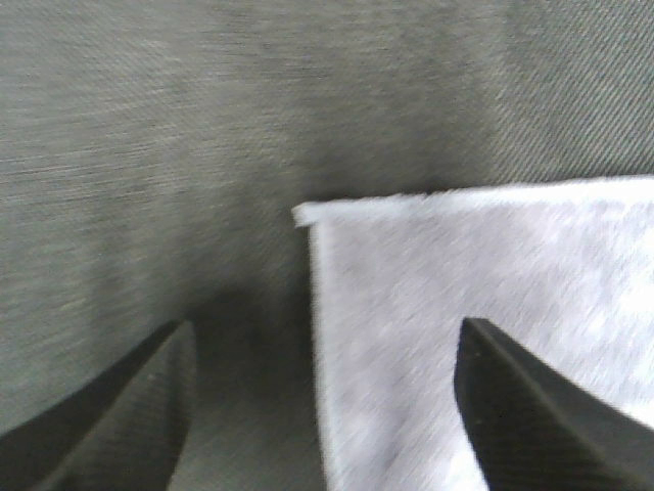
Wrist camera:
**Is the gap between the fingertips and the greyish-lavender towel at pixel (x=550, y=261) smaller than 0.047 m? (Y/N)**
N

